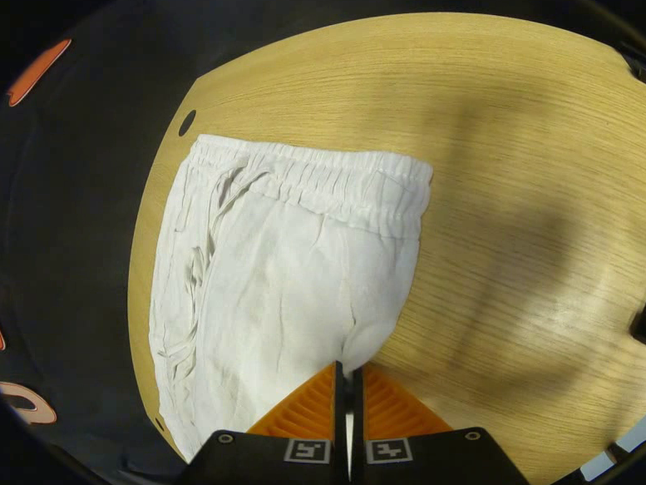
Input: How far would I have to move to get from the wooden table @ x=517, y=156 to the elastic waist @ x=318, y=181 in a straight line? Give it in cm.
Output: 12.0 cm
Input: What's the distance from my viewpoint to the wooden table @ x=517, y=156? Give it in cm.
Output: 10.2 cm
Input: Estimate the true distance between the point at x=253, y=334 and the point at x=493, y=348. Give it in cm.
Output: 15.3 cm
Input: Let me check the distance from the point at x=499, y=259 to the point at x=384, y=324. Give it in cm.
Output: 7.0 cm
